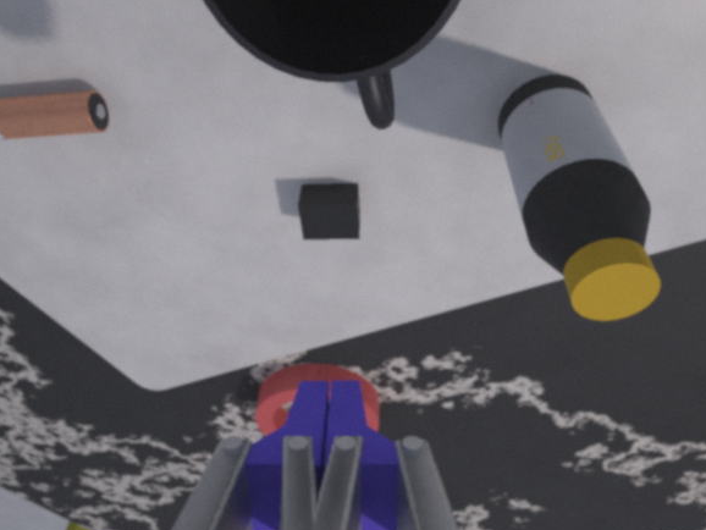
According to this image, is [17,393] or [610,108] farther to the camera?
[17,393]

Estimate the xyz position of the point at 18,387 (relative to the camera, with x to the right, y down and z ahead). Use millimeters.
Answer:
(-299, 110, 494)

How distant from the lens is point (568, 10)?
0.831 feet

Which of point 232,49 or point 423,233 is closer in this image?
point 232,49

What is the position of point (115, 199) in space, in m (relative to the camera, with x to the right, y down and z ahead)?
(-0.146, -0.040, 0.340)

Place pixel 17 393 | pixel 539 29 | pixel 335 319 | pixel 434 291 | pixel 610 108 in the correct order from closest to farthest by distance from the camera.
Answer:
pixel 539 29
pixel 610 108
pixel 434 291
pixel 335 319
pixel 17 393

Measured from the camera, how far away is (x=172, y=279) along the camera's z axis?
38.7cm

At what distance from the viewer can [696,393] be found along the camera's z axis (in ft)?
1.495

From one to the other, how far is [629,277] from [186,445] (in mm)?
480

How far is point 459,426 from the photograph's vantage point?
50.7 cm

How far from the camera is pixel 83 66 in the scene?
28.1cm

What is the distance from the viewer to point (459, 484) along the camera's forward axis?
1.929 ft

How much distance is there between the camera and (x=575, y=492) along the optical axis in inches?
23.23

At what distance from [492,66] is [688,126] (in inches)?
4.34

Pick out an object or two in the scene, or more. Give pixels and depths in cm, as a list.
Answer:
- block [330, 211]: 31.4 cm
- battery [34, 116]: 28.0 cm
- bottle [578, 197]: 21.1 cm

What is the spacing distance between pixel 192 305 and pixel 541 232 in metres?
0.270

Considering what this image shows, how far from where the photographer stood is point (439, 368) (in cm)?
44.6

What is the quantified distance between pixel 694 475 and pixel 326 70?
1.873 feet
